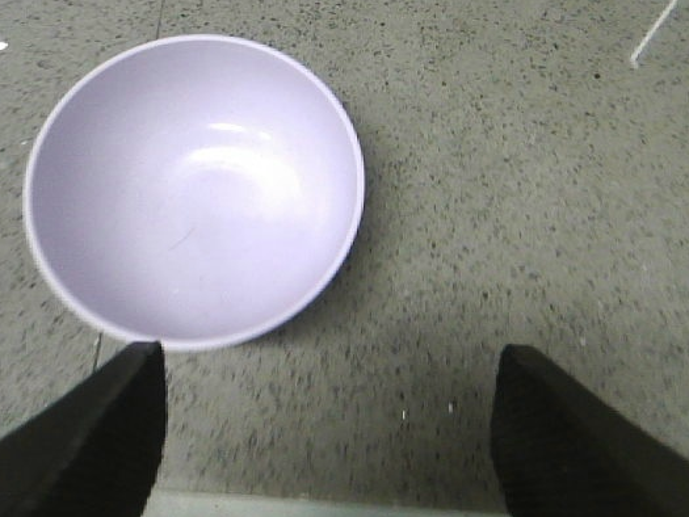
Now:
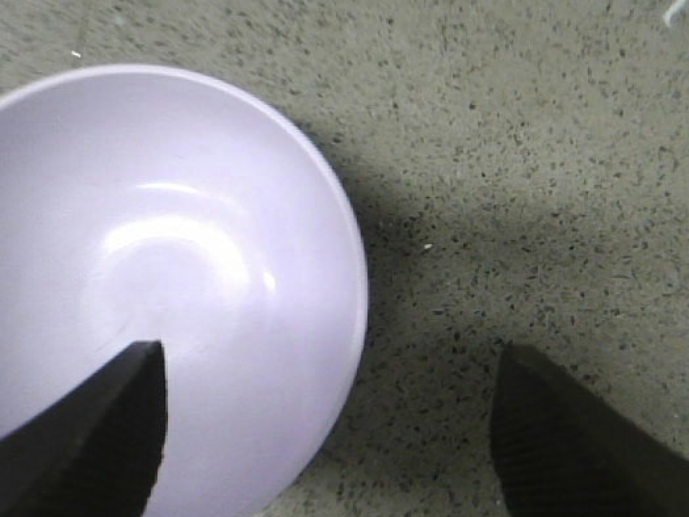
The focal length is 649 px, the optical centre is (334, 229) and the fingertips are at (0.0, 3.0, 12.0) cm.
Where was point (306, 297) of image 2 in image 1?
[321, 203]
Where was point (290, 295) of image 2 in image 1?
[309, 203]
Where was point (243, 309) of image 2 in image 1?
[276, 212]
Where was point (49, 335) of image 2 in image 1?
[139, 225]
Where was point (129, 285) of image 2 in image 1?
[197, 194]
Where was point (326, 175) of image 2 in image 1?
[343, 118]
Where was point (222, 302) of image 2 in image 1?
[261, 207]
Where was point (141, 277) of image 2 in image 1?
[206, 189]
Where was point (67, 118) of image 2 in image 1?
[159, 73]
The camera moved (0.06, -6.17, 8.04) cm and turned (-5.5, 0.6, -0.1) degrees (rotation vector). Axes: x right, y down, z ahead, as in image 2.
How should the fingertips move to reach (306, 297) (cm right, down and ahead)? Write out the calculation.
Match in image 1: (321, 203)
Lens distortion: small
With the camera's turn undone = (321, 203) rotated by (5.5, -0.6, 0.1) degrees = (314, 140)
Shift in y = 140 − 297 = -157 px
Pixels from centre = 140 − 229 = -89 px
Depth = (focal length × move down − pixels from centre × move ahead) ÷ shift = (649 × (-6.17) − (-89) × 8.04) ÷ (-157) = (-4004.33 − (-715.56)) ÷ (-157) = -3288.77 ÷ (-157) = 20.9 cm
Right of the camera = (x − centre x) × depth ÷ focal length = (306 − 334) × 20.9 ÷ 649 = -0.9 cm
Down from the camera = (y − centre y) × depth ÷ focal length = (297 − 229) × 20.9 ÷ 649 = 2.2 cm
From the fingertips = (right, down, depth) − fingertips = (-0.9, 2.2, 20.9) − (0.0, 3.0, 12.0) = (-0.9, -0.8, 8.9) cm
Would closing now pinch that exact spot? no
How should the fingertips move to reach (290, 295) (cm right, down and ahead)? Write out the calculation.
Match in image 1: (309, 203)
Lens distortion: small
With the camera's turn undone = (309, 203) rotated by (5.5, -0.6, 0.1) degrees = (302, 140)
Shift in y = 140 − 295 = -155 px
Pixels from centre = 140 − 229 = -89 px
Depth = (focal length × move down − pixels from centre × move ahead) ÷ shift = (649 × (-6.17) − (-89) × 8.04) ÷ (-155) = (-4004.33 − (-715.56)) ÷ (-155) = -3288.77 ÷ (-155) = 21.2 cm
Right of the camera = (x − centre x) × depth ÷ focal length = (290 − 334) × 21.2 ÷ 649 = -1.4 cm
Down from the camera = (y − centre y) × depth ÷ focal length = (295 − 229) × 21.2 ÷ 649 = 2.2 cm
From the fingertips = (right, down, depth) − fingertips = (-1.4, 2.2, 21.2) − (0.0, 3.0, 12.0) = (-1.4, -0.8, 9.2) cm
Would closing now pinch that exact spot? no
